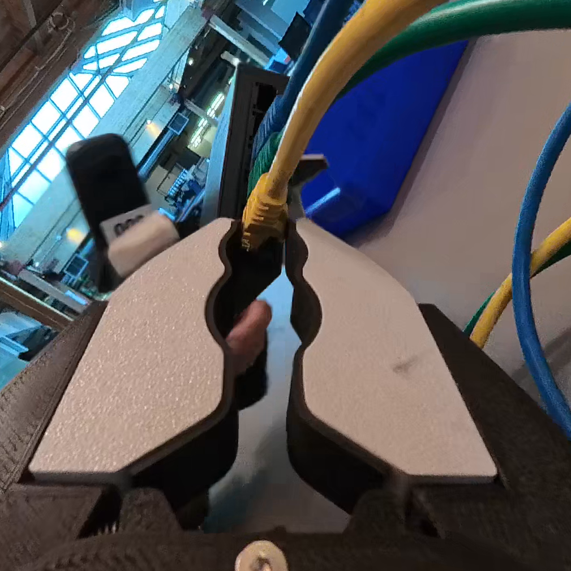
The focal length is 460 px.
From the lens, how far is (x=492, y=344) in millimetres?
221

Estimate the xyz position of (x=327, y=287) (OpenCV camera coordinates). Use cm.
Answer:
(0.9, 0.0, 10.0)

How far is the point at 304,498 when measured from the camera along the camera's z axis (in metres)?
0.279

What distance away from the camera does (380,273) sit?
10.5 cm

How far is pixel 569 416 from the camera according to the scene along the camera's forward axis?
0.154 metres

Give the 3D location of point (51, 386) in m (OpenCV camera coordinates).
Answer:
(-0.039, 0.017, 0.075)

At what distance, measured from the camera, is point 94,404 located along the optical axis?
0.239ft

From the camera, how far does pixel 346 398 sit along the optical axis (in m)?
0.077

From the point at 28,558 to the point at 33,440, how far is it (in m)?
0.017

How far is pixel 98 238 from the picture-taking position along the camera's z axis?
294mm

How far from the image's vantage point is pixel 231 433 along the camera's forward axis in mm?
78

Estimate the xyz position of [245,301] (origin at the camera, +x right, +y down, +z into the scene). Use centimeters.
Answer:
(-1.5, 0.5, 15.9)

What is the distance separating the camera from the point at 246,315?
0.900 feet
